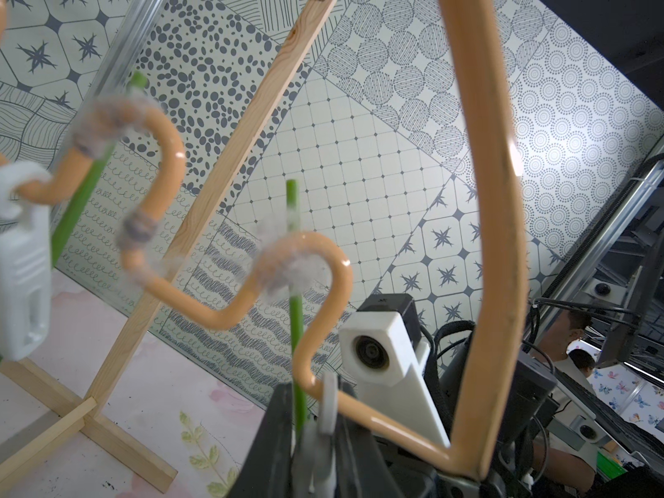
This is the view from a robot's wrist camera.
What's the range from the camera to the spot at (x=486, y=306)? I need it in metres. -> Roughly 0.071 metres from the viewpoint.
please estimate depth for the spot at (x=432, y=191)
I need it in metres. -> 0.606 metres.
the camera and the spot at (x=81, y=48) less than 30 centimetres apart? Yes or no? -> No
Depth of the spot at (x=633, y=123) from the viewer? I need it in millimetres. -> Somewhere near 620 millimetres.
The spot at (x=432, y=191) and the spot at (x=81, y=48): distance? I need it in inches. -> Somewhere around 28.3 inches.
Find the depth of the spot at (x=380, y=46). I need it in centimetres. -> 55.7 centimetres or so.
